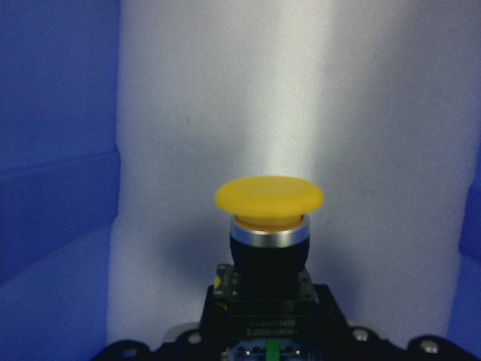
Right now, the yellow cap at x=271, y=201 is 6 centimetres from the gripper tips.
